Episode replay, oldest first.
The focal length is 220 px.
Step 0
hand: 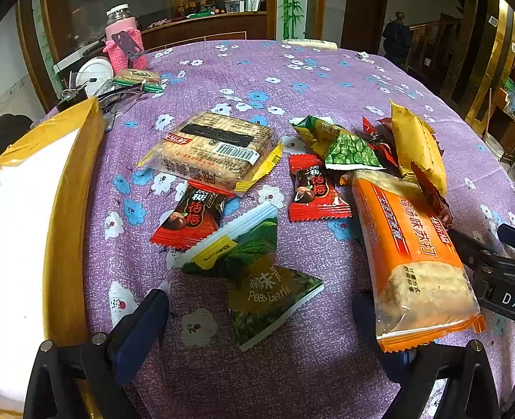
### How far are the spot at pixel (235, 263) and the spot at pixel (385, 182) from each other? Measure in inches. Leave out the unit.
4.1

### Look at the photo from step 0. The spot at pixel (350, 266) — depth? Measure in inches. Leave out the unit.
4.6

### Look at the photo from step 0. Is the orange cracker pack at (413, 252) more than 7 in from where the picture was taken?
No

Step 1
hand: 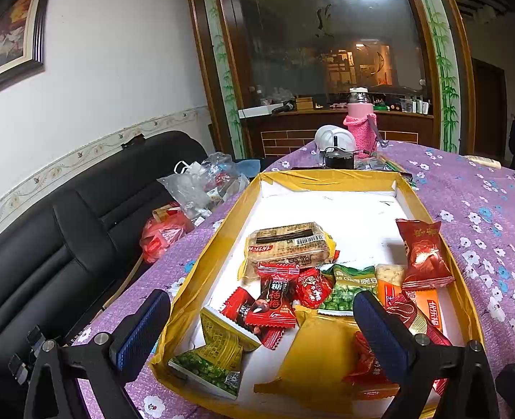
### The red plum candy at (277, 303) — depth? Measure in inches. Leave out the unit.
6.1

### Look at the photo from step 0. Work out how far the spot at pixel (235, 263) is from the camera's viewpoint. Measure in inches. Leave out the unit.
3.8

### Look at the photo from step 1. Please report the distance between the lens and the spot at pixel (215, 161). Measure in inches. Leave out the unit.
45.5

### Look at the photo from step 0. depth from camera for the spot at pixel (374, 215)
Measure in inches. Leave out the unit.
4.0

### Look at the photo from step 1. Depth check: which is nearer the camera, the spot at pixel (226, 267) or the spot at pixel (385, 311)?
spot at pixel (385, 311)

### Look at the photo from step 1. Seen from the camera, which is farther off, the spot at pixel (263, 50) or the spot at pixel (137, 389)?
spot at pixel (263, 50)

